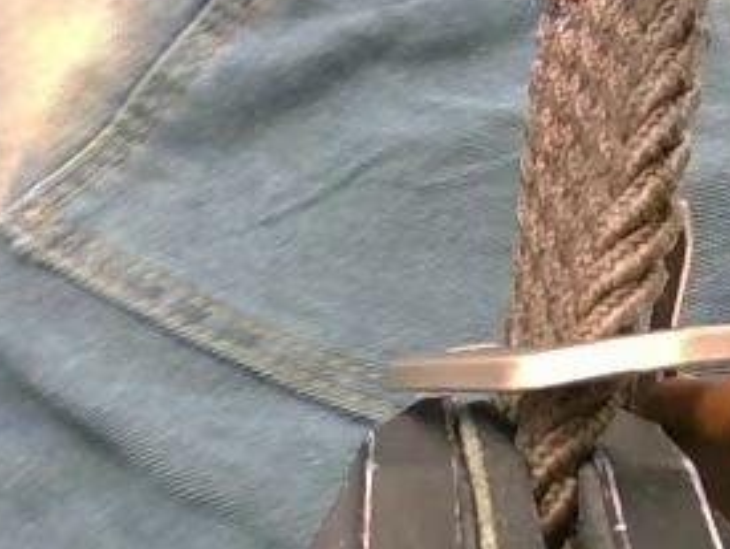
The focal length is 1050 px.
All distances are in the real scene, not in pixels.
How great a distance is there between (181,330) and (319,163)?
55 millimetres

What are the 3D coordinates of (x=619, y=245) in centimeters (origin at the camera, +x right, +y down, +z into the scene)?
(1.9, -0.2, 7.6)

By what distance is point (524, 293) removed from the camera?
8.6cm

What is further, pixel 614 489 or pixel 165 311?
pixel 165 311

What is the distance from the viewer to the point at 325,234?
240 mm

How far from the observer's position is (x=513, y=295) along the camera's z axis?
8.7 centimetres

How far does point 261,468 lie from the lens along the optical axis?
0.198 m

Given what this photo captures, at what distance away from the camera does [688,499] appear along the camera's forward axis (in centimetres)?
7.1

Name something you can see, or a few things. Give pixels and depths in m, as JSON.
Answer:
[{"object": "dark-brown braided belt", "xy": [617, 194], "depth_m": 0.077}, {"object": "silver buckle", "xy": [680, 354], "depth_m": 0.072}]

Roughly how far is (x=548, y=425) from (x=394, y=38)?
21.4cm

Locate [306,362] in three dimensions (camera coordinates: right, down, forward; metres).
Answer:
(-0.012, 0.018, 0.213)

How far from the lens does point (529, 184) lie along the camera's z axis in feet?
0.292

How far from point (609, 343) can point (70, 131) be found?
0.250m

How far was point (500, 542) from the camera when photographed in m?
0.068

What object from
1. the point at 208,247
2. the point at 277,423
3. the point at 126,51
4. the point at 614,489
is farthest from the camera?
the point at 126,51

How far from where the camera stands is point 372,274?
0.225m

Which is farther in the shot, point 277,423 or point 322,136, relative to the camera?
point 322,136

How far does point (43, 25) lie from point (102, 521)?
174mm
